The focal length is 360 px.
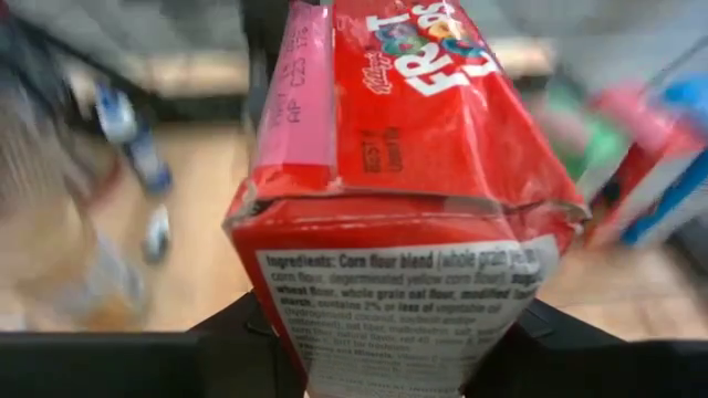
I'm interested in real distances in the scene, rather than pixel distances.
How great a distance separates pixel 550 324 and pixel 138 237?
1.247ft

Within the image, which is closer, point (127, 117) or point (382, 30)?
point (382, 30)

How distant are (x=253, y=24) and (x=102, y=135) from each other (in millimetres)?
218

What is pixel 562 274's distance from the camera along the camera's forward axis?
1.036 ft

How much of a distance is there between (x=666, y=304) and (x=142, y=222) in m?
0.485

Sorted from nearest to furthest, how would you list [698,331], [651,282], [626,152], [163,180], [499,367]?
[499,367]
[626,152]
[698,331]
[651,282]
[163,180]

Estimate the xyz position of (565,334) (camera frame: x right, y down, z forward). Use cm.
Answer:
(3.5, 2.2, 5.9)

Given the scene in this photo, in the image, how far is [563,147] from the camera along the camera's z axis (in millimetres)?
244

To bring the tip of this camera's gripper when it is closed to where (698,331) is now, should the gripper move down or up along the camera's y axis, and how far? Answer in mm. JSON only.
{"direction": "down", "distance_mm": 84}

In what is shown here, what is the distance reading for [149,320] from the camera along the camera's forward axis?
29.7 centimetres

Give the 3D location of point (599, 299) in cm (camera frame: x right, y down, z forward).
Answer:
(21.0, 8.3, 30.1)

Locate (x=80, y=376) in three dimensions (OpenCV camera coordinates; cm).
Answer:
(-2.6, 1.7, 3.4)

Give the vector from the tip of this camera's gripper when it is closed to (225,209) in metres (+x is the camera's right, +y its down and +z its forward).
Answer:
(-0.142, -0.009, 0.264)

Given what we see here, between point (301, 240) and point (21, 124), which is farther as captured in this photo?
point (21, 124)

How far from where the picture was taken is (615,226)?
0.308m

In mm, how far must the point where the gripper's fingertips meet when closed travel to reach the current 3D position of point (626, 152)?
232

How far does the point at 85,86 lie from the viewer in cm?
38.6

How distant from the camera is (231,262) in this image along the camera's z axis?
0.332 m

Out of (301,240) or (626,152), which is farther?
(626,152)

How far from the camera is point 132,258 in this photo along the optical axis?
1.104 ft

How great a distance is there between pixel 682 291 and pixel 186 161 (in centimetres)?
50.5

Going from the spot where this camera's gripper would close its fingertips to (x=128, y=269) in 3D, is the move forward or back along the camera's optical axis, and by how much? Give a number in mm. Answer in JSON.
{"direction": "forward", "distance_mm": 168}

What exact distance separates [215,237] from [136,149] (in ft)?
0.376

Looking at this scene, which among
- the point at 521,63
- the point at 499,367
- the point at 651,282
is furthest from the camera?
the point at 521,63

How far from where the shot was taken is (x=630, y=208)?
287mm

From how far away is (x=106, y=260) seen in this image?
250 millimetres

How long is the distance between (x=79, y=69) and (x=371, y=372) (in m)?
0.461
